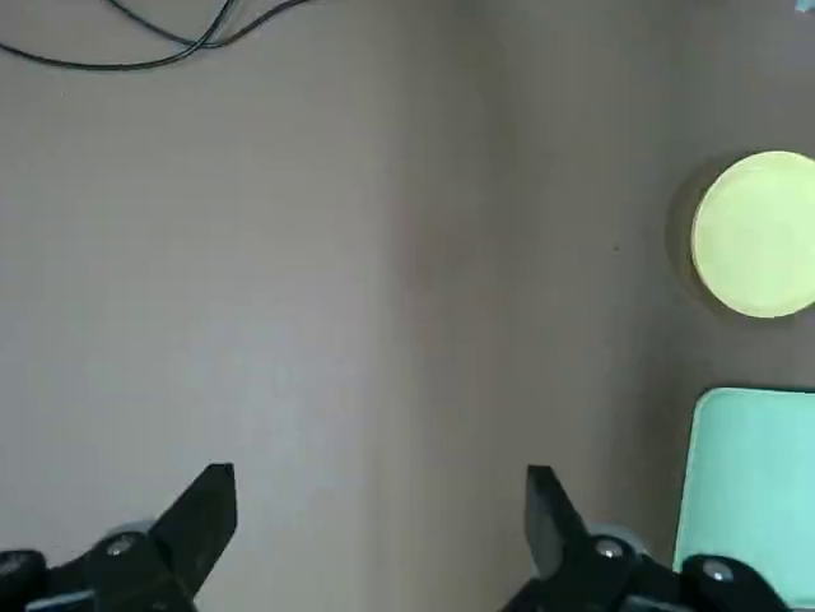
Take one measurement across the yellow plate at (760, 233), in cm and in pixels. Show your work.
Real size: about 18.1 cm
Edge pixels: (753, 156), (753, 316)
Size in the image = 316 - 156 = 160 px
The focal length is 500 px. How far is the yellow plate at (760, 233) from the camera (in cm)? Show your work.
Depth = focal length * real size / size in the image = 500 * 18.1 / 160 = 56.6 cm
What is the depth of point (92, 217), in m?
0.52
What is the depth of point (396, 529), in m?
0.57
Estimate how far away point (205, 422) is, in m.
0.54
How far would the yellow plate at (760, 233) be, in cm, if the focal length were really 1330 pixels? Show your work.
Depth = focal length * real size / size in the image = 1330 * 18.1 / 160 = 150.5 cm
